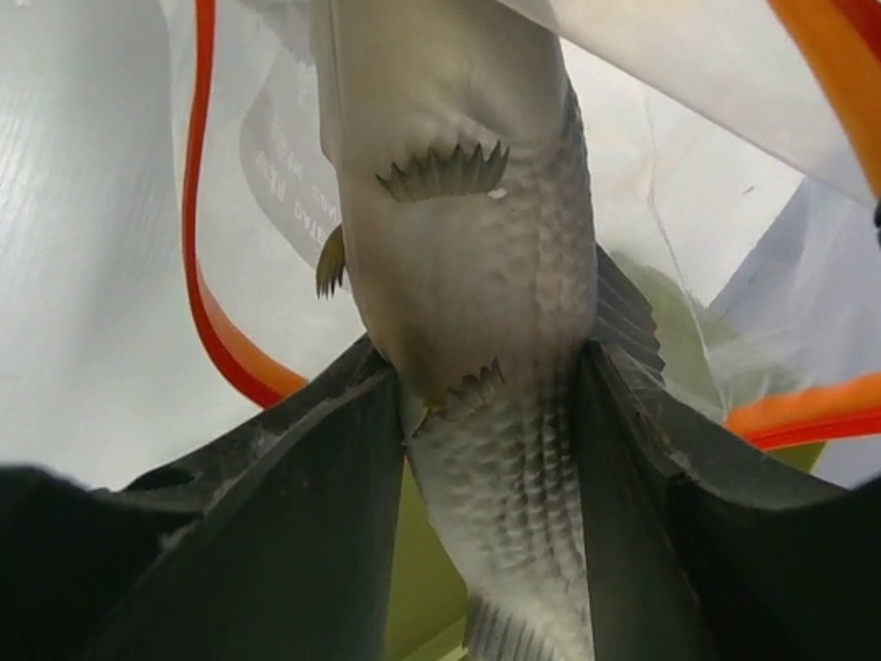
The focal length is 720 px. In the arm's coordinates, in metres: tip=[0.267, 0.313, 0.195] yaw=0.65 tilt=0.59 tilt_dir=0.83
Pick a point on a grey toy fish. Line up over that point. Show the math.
Grey toy fish: pixel (461, 232)
Where the gripper would land: (221, 16)
Offset right in the image: about -0.008 m (measured parallel to the ground, though from here the point appears right of the landing spot)
Offset up in the image: about 0.040 m (measured parallel to the ground, though from here the point appears below the landing spot)
Image right, in the arm's axes = (cos(yaw), sin(yaw)) = (cos(0.65), sin(0.65)) = (0.796, 0.605)
Image up, in the arm's axes = (-sin(yaw), cos(yaw)) = (-0.605, 0.796)
Move = offset right * image right + offset up * image up = -0.008 * (0.796, 0.605) + 0.040 * (-0.605, 0.796) = (-0.031, 0.027) m
Target = tip + move = (0.267, 0.313) + (-0.031, 0.027) = (0.236, 0.340) m
Distance to move = sqrt((-0.031)^2 + 0.027^2) = 0.041 m
Lined up before the move (within 0.02 m)? 0.041 >= 0.02, so no
